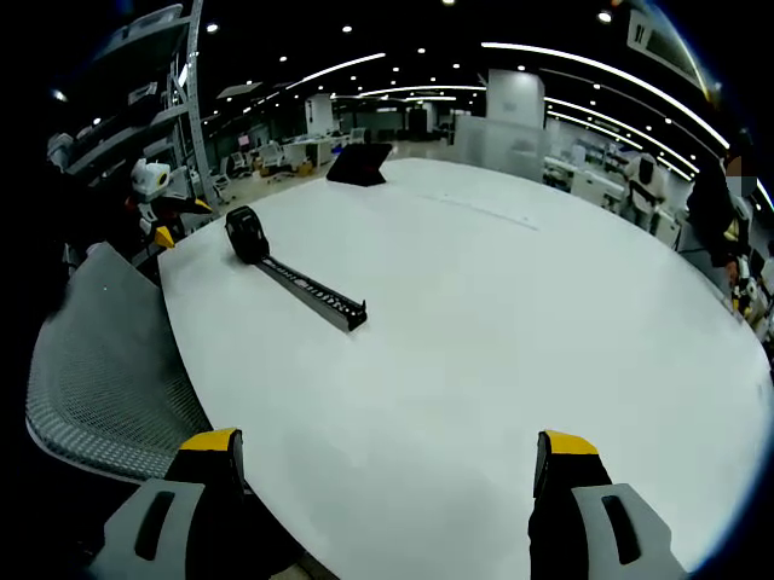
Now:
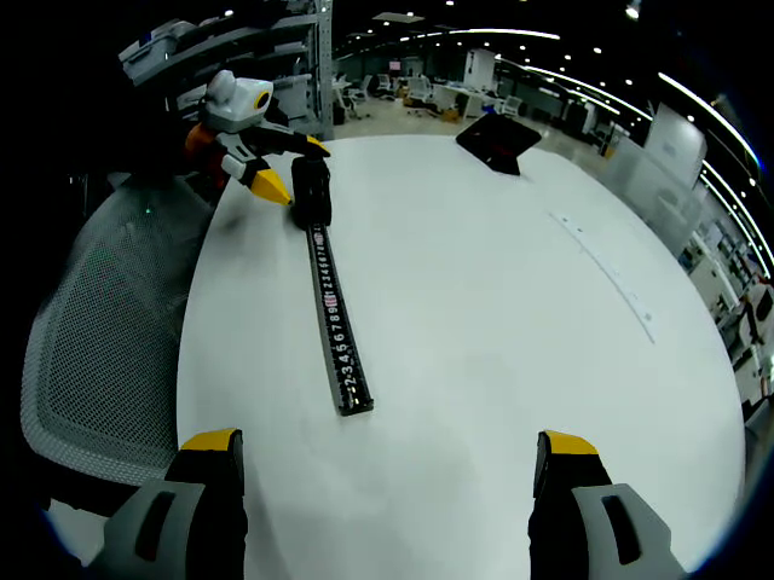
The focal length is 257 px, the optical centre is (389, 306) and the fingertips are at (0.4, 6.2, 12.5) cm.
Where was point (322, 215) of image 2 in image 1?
[263, 249]
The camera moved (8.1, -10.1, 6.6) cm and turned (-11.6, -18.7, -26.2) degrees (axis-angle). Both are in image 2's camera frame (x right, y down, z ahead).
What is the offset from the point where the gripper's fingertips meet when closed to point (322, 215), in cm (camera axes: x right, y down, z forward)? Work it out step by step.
In image 1: (263, 249)
Lens distortion: too large to triangulate
Depth by eye ~ 30.2 cm
Right of the camera ~ -8.5 cm
Down from the camera ~ -11.5 cm
Offset = (right, down, depth) - fingertips = (-8.5, -11.5, 30.2) - (0.4, 6.2, 12.5) = (-8.9, -17.7, 17.7) cm
Between the fingers? no
